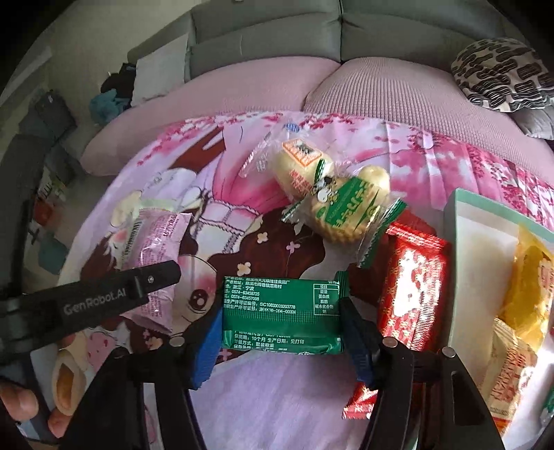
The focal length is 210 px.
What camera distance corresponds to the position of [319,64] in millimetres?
528

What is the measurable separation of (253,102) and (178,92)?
1.645ft

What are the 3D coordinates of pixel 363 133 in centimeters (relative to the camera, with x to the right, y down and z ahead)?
(10.5, -14.1, 23.0)

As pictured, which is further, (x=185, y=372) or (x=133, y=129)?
(x=133, y=129)

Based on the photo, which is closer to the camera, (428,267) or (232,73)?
(428,267)

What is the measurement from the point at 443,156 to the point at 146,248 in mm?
324

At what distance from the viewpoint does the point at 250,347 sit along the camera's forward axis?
0.102 m

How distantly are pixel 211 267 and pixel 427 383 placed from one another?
17.5 centimetres

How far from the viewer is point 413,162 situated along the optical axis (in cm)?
19.1

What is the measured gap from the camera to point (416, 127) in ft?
0.757

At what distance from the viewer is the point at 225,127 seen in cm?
29.8

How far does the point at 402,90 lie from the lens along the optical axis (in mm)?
278

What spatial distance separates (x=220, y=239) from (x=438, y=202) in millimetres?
213

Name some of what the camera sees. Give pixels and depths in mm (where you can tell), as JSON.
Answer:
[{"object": "green snack packet", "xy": [280, 311], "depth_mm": 106}, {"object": "red packet", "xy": [408, 294], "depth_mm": 101}, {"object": "teal-rimmed box", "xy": [484, 249]}, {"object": "pink packet", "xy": [155, 242], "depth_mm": 141}, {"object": "clear-wrapped yellow cake", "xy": [297, 166]}, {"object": "green-labelled biscuit", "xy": [346, 211], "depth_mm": 138}]

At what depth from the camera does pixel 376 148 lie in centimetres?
21.1

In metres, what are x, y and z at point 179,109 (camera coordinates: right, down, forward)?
(-0.301, -0.400, 0.486)

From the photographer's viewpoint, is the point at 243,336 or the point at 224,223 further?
the point at 224,223

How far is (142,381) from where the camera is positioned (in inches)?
2.22
